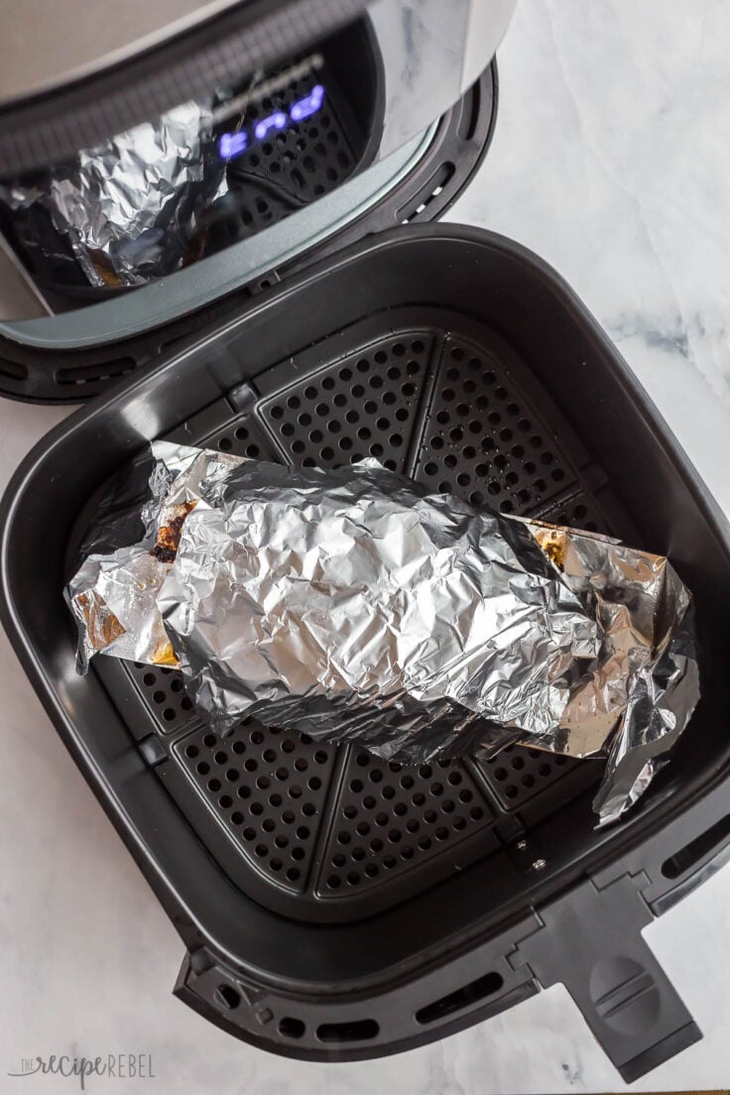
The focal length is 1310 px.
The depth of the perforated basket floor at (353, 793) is 50 centimeters.
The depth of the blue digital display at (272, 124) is 39 centimeters.
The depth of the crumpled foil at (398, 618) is 46 centimeters.
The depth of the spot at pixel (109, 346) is 49 centimeters.
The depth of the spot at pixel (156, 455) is 49 centimeters.
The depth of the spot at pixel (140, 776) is 49 centimeters.
